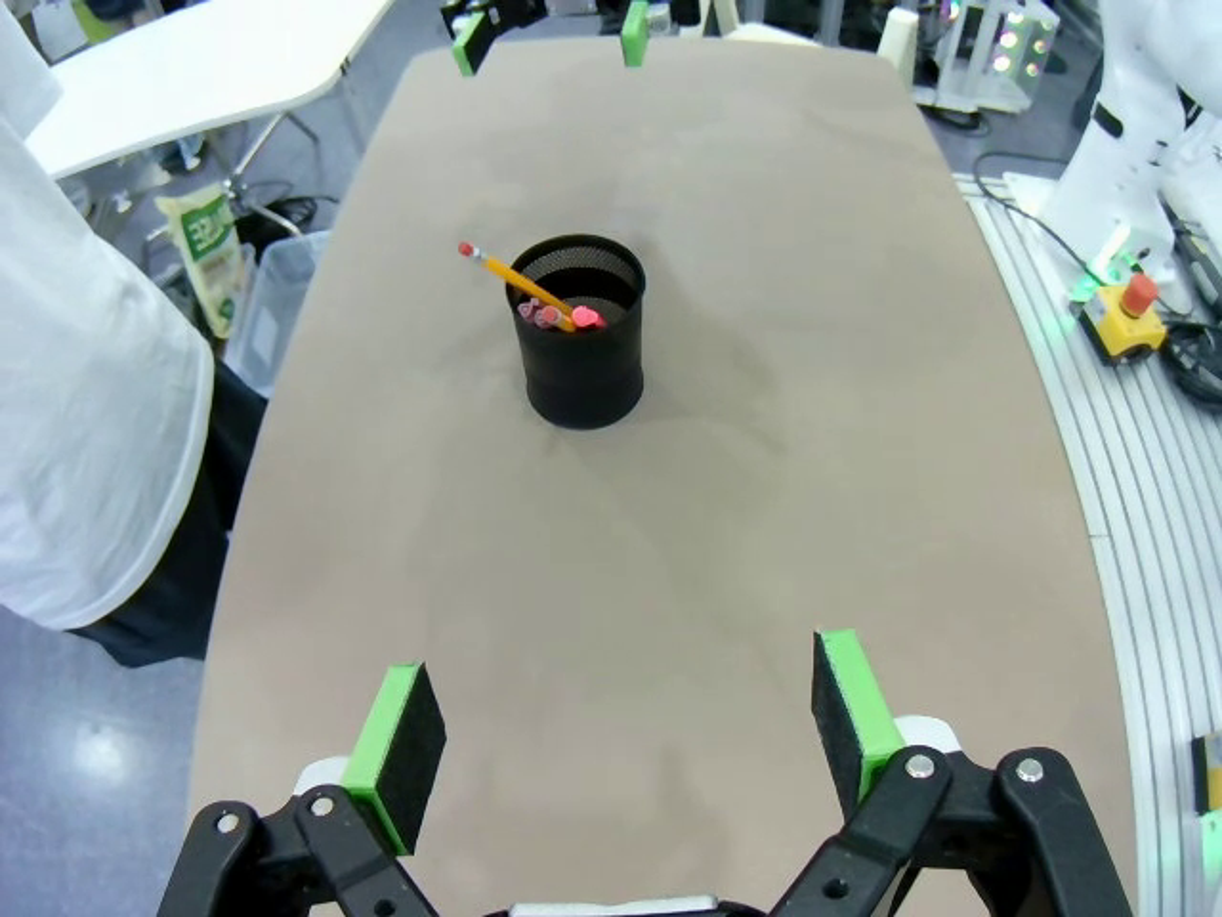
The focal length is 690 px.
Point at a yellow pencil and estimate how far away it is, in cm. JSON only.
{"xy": [516, 281], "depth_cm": 36.9}
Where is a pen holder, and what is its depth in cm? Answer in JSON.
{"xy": [583, 373], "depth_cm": 40.9}
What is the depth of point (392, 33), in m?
2.54
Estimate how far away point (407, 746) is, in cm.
12.6
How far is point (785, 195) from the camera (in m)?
0.57
